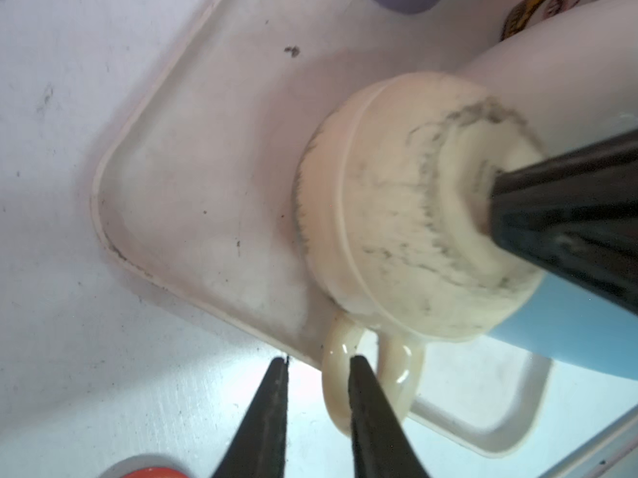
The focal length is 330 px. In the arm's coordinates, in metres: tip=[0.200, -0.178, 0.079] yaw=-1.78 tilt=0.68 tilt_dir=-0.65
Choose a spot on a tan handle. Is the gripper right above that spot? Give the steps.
Tan handle: pixel (401, 355)
Going straight down, the gripper lands at: (268, 323)
Error right in the image: about 0.033 m
Error up in the image: about 0.001 m
Image right, in the arm's axes = (cos(yaw), sin(yaw)) = (cos(-1.78), sin(-1.78)) = (-0.208, -0.978)
Image up, in the arm's axes = (-sin(yaw), cos(yaw)) = (0.978, -0.208)
Move = error right * image right + error up * image up = 0.033 * (-0.208, -0.978) + 0.001 * (0.978, -0.208) = (-0.006, -0.032) m
New position = tip + move = (0.200, -0.178) + (-0.006, -0.032) = (0.194, -0.210) m
Length of the move = sqrt((-0.006)^2 + (-0.032)^2) = 0.033 m
Lined up (within 0.02 m)? 0.033 >= 0.02, so no
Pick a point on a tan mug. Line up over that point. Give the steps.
Tan mug: pixel (408, 154)
Going straight down, the gripper lands at: (268, 323)
Error right in the image: about 0.024 m
Error up in the image: about 0.060 m
Image right, in the arm's axes = (cos(yaw), sin(yaw)) = (cos(-1.78), sin(-1.78)) = (-0.208, -0.978)
Image up, in the arm's axes = (-sin(yaw), cos(yaw)) = (0.978, -0.208)
Move = error right * image right + error up * image up = 0.024 * (-0.208, -0.978) + 0.060 * (0.978, -0.208) = (0.054, -0.036) m
New position = tip + move = (0.200, -0.178) + (0.054, -0.036) = (0.254, -0.214) m
Length of the move = sqrt(0.054^2 + (-0.036)^2) = 0.065 m
Lined up before moving (within 0.02 m)? 0.065 >= 0.02, so no
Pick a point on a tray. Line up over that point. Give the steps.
Tray: pixel (288, 41)
Going straight down, the gripper lands at: (268, 323)
Error right in the image: about 0.007 m
Error up in the image: about 0.139 m
Image right, in the arm's axes = (cos(yaw), sin(yaw)) = (cos(-1.78), sin(-1.78)) = (-0.208, -0.978)
Image up, in the arm's axes = (-sin(yaw), cos(yaw)) = (0.978, -0.208)
Move = error right * image right + error up * image up = 0.007 * (-0.208, -0.978) + 0.139 * (0.978, -0.208) = (0.134, -0.036) m
New position = tip + move = (0.200, -0.178) + (0.134, -0.036) = (0.334, -0.214) m
Length of the move = sqrt(0.134^2 + (-0.036)^2) = 0.139 m
Lined up before moving (within 0.02 m)? 0.139 >= 0.02, so no
